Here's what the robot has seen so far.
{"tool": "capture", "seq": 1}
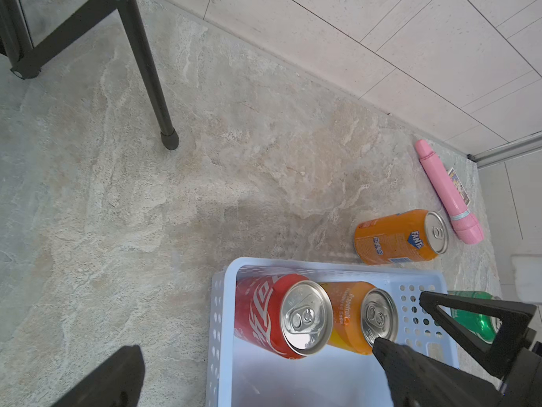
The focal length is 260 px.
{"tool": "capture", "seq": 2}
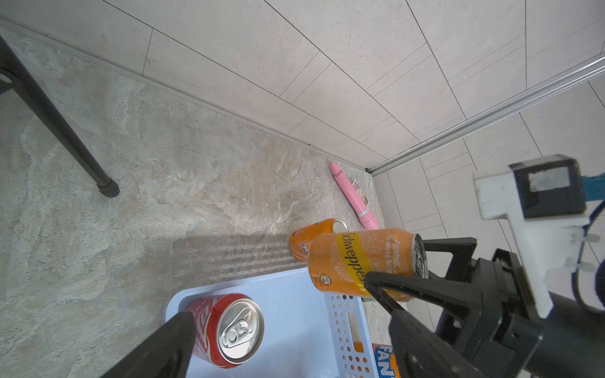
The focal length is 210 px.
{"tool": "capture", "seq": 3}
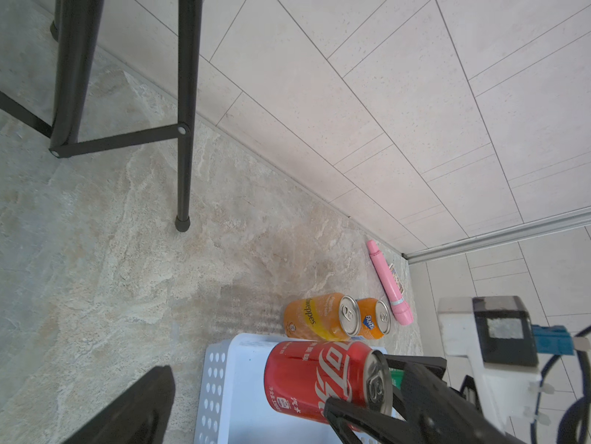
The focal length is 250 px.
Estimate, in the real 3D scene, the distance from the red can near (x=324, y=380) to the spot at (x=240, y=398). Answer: 6.2 in
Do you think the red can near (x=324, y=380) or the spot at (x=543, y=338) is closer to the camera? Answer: The spot at (x=543, y=338)
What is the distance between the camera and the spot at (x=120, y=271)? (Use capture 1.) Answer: 9.9 in
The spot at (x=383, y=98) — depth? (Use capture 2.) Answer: 19.8 in
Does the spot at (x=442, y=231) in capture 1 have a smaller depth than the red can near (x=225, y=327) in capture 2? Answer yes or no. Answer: No
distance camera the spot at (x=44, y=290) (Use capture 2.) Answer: 8.1 in
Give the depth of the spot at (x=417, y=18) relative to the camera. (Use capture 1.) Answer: 15.5 in
